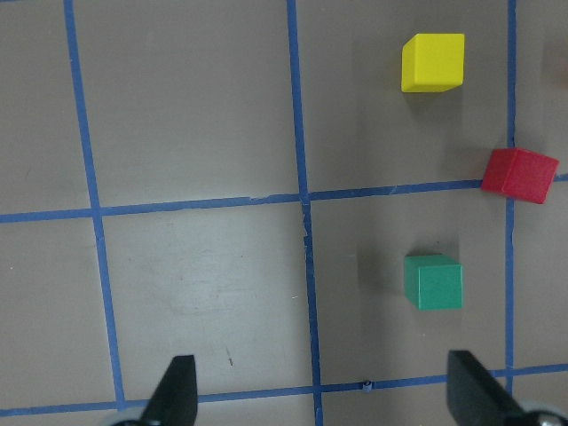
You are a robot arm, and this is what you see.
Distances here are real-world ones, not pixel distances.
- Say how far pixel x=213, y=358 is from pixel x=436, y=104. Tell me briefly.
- 15.8 inches or so.
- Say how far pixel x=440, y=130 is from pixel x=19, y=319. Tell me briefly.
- 21.5 inches or so.
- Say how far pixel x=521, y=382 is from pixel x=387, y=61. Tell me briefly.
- 17.0 inches or so.
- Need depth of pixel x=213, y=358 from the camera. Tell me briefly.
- About 19.8 inches.
